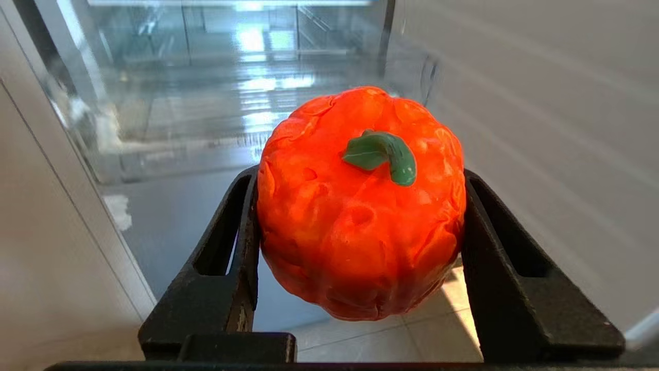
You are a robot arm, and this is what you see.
**Question:** Tell which is farther away: pixel 133,161 or pixel 53,65. Format: JSON
**Answer:** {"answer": "pixel 53,65"}

**Question:** please estimate depth for pixel 33,99
Report lengths in inches. Format: JSON
**Answer:** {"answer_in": 22.7}

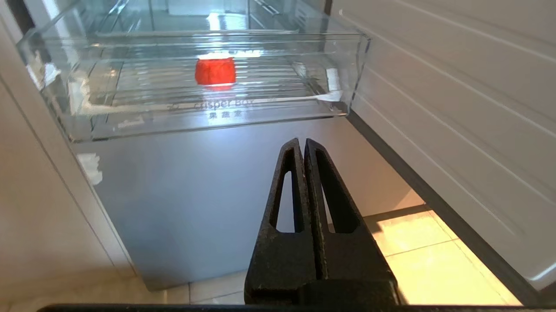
**Question:** Tell which is farther away: pixel 463,263 or pixel 315,28. Format: JSON
**Answer:** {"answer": "pixel 463,263"}

**Question:** please estimate depth for pixel 35,169
Report lengths in inches. Format: JSON
**Answer:** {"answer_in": 27.4}

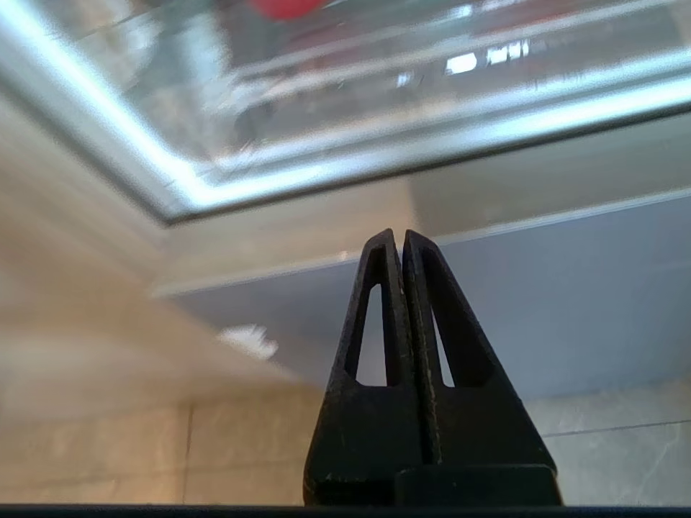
**Question:** Tell which is farther away: pixel 275,156 or pixel 250,315. Format: JSON
**Answer:** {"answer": "pixel 250,315"}

**Question:** please estimate depth for pixel 83,83
Report lengths in inches. Format: JSON
**Answer:** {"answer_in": 11.3}

